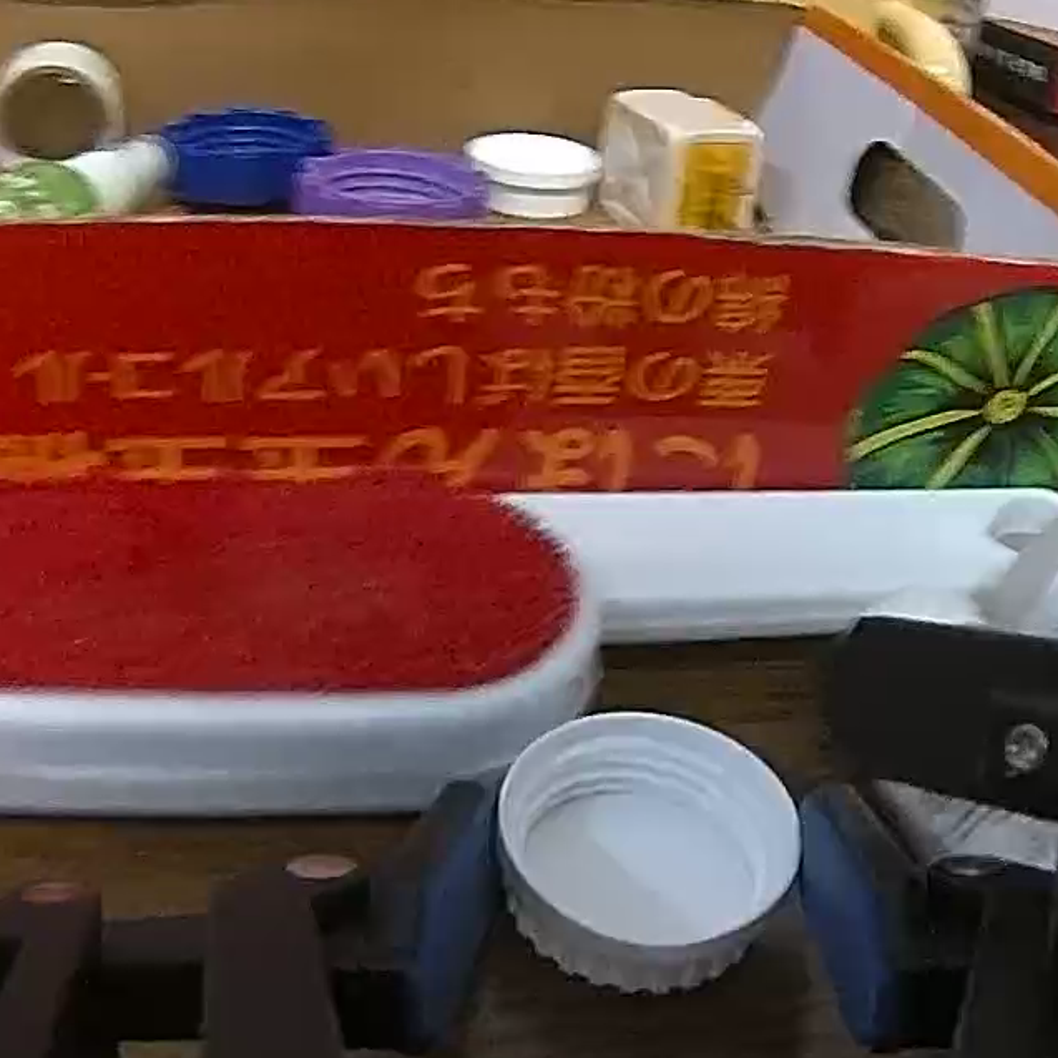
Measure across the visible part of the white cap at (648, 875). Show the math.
Physical size ≈ 3.5 cm
Edge pixels: (648, 713), (648, 994)
Apparent size = 994 − 713 = 281 px
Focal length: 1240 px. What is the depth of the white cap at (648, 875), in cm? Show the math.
Depth = focal length × physical size / apparent size = 1240 × 3.5 / 281 = 15.4 cm
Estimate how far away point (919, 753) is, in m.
0.14
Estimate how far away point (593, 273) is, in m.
0.19
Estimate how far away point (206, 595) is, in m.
0.17
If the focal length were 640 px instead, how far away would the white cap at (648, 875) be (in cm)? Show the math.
Depth = focal length × physical size / apparent size = 640 × 3.5 / 281 = 8.0 cm
